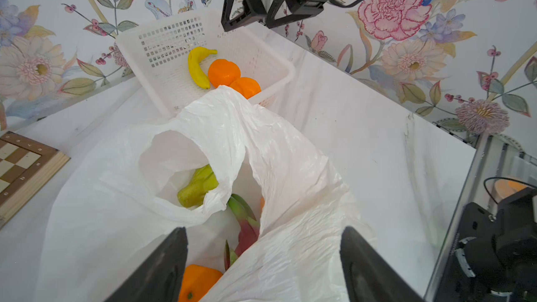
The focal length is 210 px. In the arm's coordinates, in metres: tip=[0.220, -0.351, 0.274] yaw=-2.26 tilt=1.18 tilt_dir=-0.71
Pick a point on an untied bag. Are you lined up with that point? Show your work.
Untied bag: pixel (291, 149)
Going straight down, the gripper lands at: (255, 285)
Error right in the image: about 0.046 m
Error up in the image: about 0.133 m
Image right, in the arm's axes = (cos(yaw), sin(yaw)) = (cos(-2.26), sin(-2.26)) = (-0.636, -0.772)
Image up, in the arm's axes = (-sin(yaw), cos(yaw)) = (0.772, -0.636)
Move = error right * image right + error up * image up = 0.046 * (-0.636, -0.772) + 0.133 * (0.772, -0.636) = (0.073, -0.120) m
Target = tip + move = (0.220, -0.351) + (0.073, -0.120) = (0.293, -0.471) m
Distance to move = sqrt(0.073^2 + (-0.120)^2) = 0.140 m
Lined up (within 0.02 m)? 0.140 >= 0.02, so no
